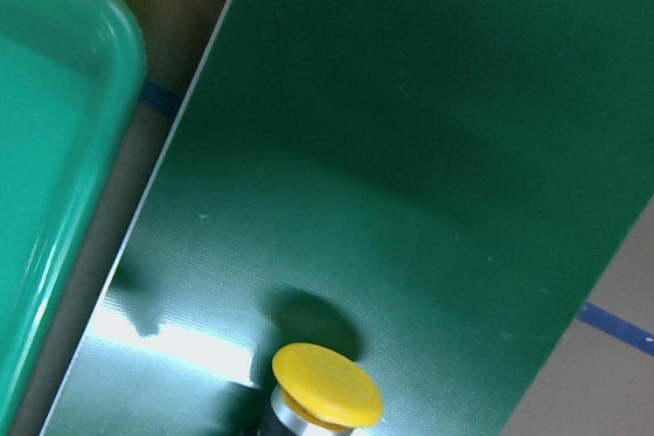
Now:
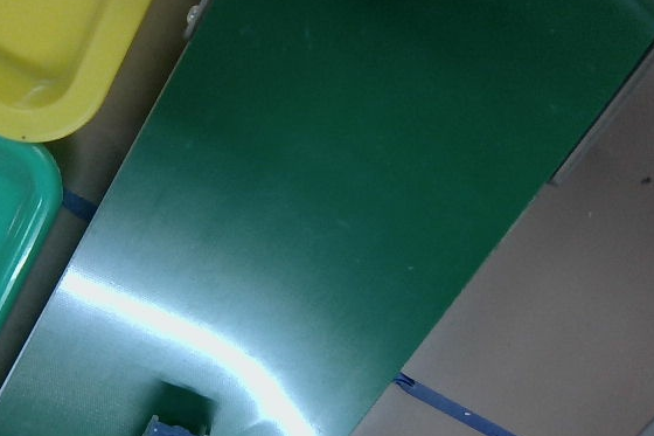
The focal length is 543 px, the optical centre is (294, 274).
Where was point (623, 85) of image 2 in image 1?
out of view
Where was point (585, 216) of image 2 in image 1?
out of view
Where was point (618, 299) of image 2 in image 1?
out of view
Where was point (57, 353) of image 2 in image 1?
[167, 256]
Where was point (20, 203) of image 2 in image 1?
[88, 101]
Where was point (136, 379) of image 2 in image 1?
[272, 286]
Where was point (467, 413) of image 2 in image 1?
[649, 338]
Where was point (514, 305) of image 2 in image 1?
out of view
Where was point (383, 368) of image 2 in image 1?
[603, 241]
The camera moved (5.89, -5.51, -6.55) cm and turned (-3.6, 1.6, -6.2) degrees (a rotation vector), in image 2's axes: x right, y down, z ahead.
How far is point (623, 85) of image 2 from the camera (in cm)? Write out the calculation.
In image 1: out of view, so can't triangulate
Depth by eye ≈ 21.2 cm
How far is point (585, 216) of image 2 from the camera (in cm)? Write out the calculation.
In image 1: out of view, so can't triangulate
Depth by eye ≈ 30.7 cm
